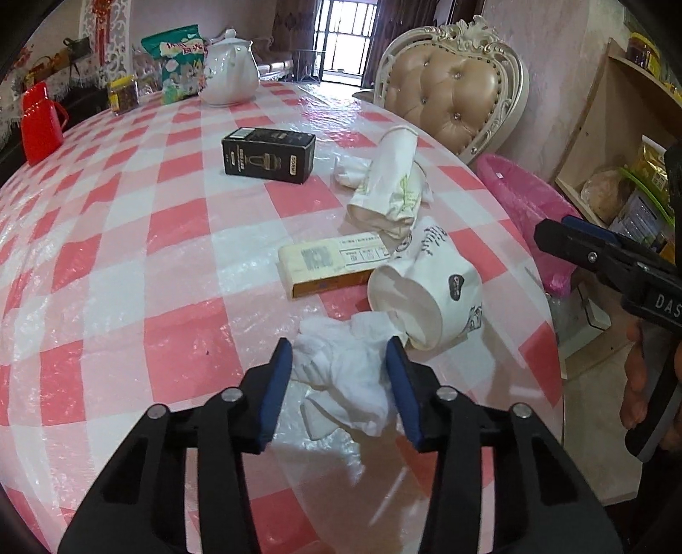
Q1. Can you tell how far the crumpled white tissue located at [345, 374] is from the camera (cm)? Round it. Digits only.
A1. 11

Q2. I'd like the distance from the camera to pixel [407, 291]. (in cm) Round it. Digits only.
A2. 12

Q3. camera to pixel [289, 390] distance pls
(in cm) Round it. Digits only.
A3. 12

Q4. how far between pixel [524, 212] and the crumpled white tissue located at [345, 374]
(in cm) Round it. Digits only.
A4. 30

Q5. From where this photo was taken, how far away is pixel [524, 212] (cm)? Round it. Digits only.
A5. 26

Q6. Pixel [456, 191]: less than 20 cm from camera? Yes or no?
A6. no

